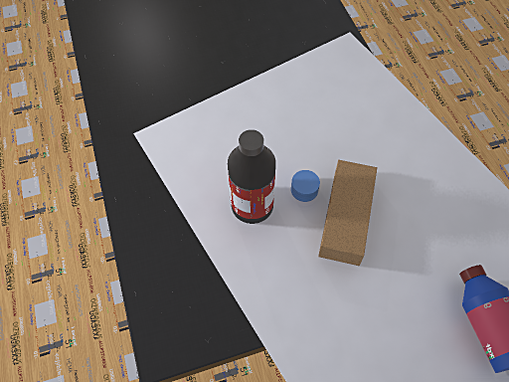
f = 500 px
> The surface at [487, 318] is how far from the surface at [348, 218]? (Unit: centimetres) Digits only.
20.8
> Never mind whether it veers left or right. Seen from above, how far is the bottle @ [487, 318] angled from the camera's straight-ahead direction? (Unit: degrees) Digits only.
15
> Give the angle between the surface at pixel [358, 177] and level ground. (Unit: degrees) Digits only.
0
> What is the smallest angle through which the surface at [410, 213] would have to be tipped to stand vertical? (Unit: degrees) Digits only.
90
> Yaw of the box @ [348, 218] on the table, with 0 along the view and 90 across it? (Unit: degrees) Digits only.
14
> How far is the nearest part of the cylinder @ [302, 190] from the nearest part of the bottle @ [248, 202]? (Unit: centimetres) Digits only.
3.0
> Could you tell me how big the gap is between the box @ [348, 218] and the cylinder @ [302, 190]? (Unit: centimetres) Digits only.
1.9
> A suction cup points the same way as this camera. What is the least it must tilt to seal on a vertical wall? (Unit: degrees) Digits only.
60
